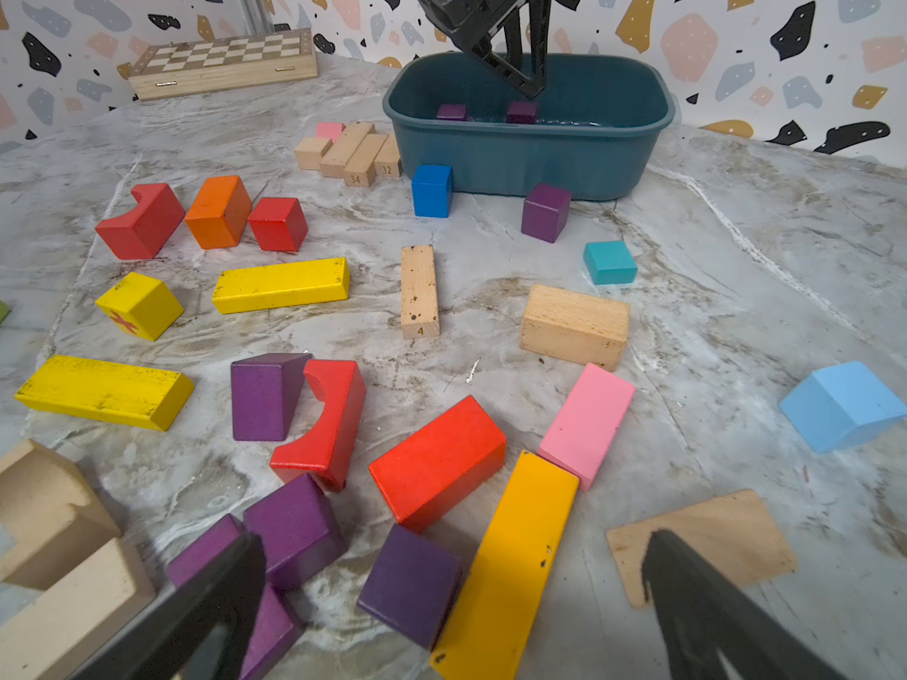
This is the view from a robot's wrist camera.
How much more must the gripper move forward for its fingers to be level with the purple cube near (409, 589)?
Roughly 2.8 centimeters
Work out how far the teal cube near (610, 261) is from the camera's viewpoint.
Roughly 27.7 centimeters
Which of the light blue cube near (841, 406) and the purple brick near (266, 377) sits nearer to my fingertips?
The purple brick
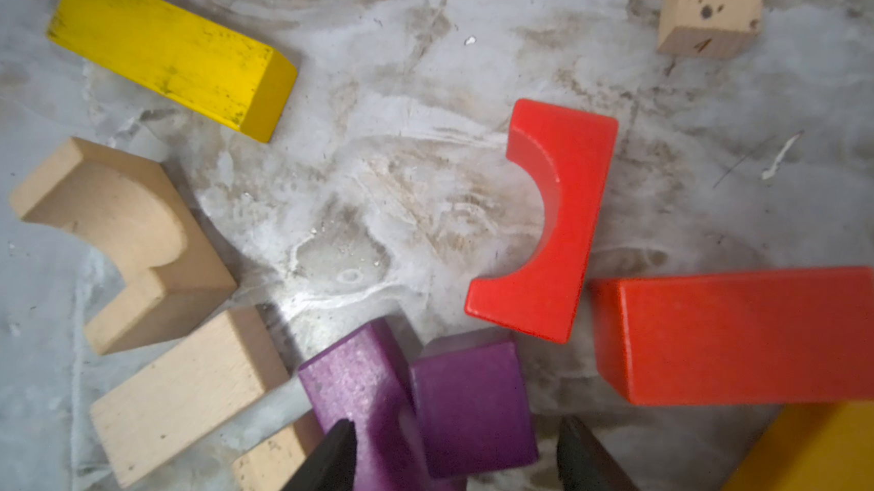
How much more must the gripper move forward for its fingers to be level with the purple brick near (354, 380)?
Roughly 1.5 centimeters
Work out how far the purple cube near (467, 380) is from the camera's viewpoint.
Roughly 9.0 centimeters
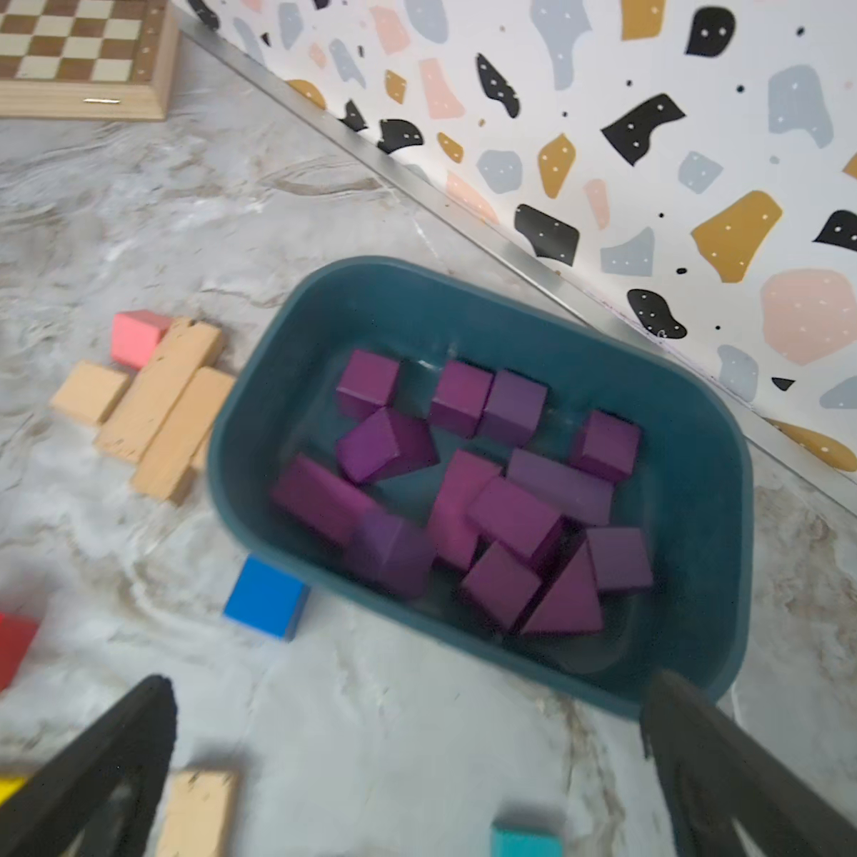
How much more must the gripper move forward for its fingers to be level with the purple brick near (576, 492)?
Roughly 16.4 centimeters
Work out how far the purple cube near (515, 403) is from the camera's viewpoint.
Roughly 27.4 centimeters
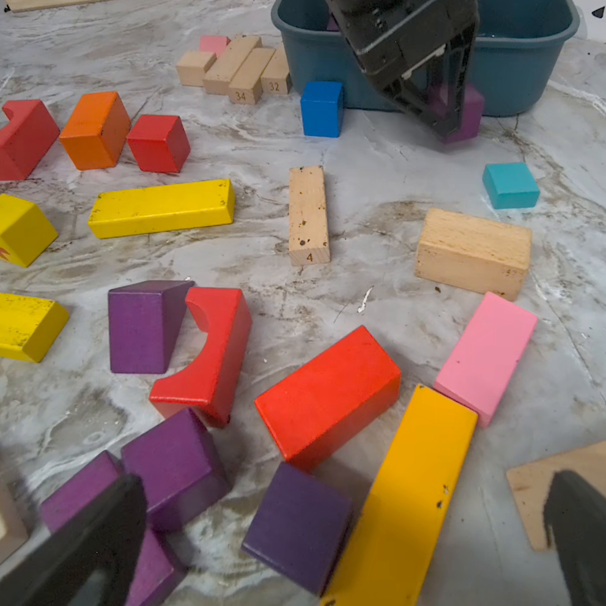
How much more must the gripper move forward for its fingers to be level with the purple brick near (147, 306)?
Roughly 11.7 centimeters
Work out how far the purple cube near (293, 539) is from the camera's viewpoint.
Roughly 14.4 centimeters
